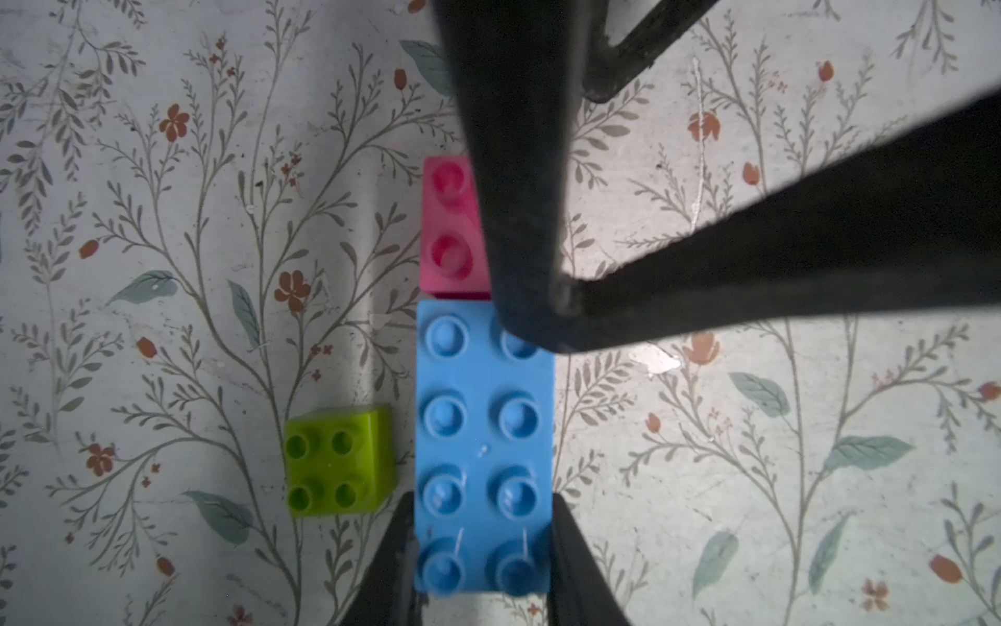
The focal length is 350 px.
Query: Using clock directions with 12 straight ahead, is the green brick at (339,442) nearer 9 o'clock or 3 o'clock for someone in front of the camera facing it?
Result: 3 o'clock.
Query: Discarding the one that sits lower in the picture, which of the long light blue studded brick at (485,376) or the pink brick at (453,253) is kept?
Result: The pink brick.
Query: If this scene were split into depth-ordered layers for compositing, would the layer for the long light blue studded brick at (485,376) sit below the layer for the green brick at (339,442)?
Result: No.
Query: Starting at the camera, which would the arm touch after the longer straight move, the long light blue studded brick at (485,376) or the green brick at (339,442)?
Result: The green brick.
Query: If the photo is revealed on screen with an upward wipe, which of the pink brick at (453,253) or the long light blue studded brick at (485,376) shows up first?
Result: The long light blue studded brick.
